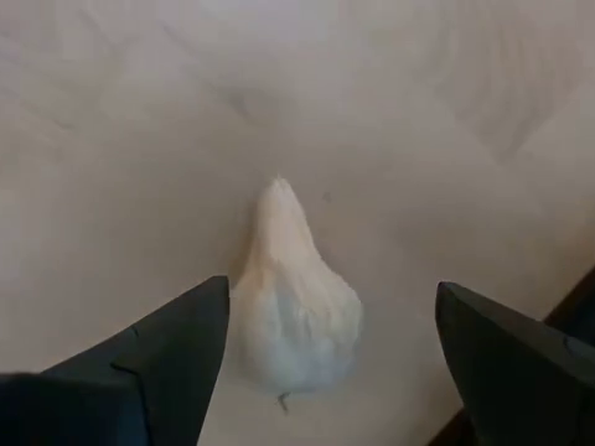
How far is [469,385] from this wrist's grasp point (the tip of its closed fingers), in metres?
0.04

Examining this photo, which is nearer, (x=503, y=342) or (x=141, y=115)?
(x=503, y=342)

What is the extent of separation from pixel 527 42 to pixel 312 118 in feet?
0.26

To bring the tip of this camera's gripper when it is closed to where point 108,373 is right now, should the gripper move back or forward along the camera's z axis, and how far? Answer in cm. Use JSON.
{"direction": "back", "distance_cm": 5.2}

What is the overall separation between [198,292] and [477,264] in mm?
115

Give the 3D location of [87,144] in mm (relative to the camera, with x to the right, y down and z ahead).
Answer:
(-67, -25, 128)

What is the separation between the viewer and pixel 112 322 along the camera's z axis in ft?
0.48

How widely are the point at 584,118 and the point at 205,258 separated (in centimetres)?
14.8

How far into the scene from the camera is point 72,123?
12.6 centimetres

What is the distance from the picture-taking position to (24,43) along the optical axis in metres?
0.12

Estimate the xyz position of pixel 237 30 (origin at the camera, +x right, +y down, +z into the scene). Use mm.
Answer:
(-19, -60, 125)

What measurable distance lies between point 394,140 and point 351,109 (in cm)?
1.9

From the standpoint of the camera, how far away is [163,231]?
139 millimetres

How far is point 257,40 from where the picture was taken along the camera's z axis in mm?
126

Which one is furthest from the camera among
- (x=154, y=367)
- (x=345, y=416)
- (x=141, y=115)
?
(x=345, y=416)

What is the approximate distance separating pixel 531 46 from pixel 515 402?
12.1 cm

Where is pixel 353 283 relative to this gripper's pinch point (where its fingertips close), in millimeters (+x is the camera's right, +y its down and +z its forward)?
(11, 4, 44)

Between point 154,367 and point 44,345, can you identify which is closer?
point 154,367

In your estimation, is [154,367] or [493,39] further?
[493,39]

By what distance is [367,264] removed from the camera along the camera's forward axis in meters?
0.15

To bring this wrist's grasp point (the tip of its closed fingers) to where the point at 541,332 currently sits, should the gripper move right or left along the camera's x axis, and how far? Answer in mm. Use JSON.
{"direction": "right", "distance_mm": 35}

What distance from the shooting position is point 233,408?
16.2 cm

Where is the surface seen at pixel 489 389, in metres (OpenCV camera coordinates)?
(0.039, 0.034, 0.082)

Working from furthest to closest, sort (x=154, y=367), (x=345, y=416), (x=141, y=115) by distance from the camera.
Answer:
(x=345, y=416)
(x=141, y=115)
(x=154, y=367)

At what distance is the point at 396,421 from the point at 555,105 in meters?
0.14

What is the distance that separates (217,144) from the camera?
0.438 feet

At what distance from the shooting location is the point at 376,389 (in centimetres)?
16.8
